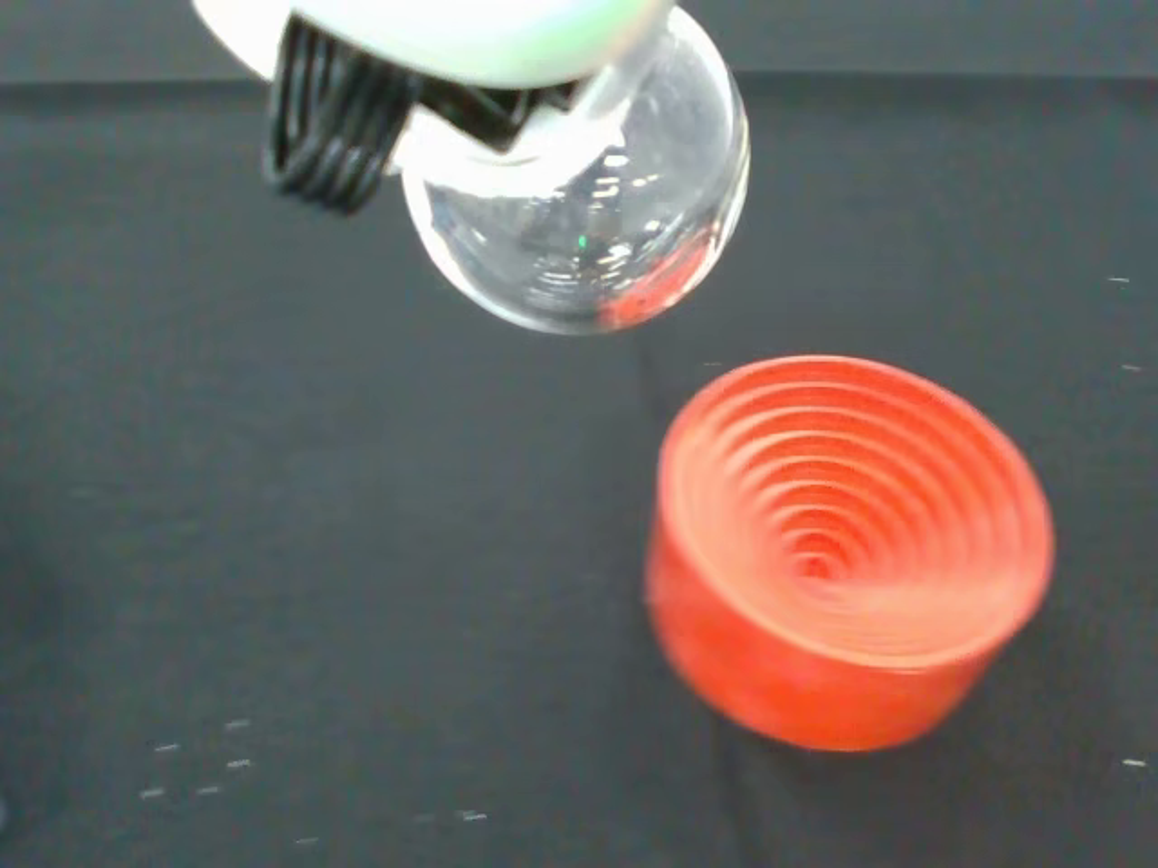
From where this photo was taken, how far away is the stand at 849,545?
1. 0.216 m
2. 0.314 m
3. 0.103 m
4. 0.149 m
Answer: 2
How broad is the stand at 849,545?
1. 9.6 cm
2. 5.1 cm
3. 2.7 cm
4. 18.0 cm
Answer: 1
